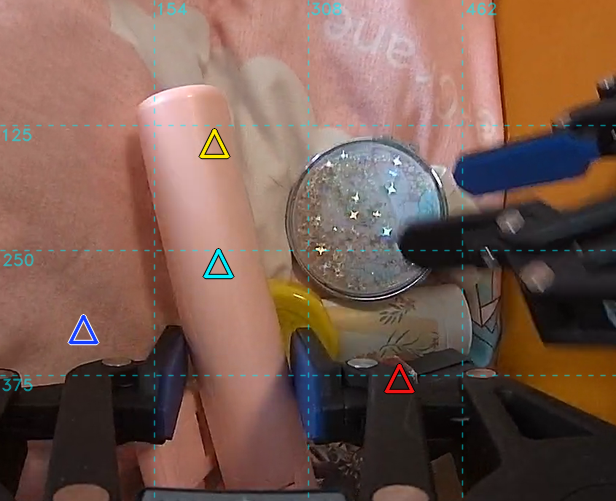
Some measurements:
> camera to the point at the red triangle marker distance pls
Approximately 9.8 cm.
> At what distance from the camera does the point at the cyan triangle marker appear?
Approximately 13.6 cm.
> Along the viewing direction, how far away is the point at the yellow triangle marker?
Approximately 13.8 cm.
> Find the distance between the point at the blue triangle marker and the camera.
Approximately 13.0 cm.
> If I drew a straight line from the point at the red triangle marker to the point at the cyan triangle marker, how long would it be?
Approximately 5.8 cm.
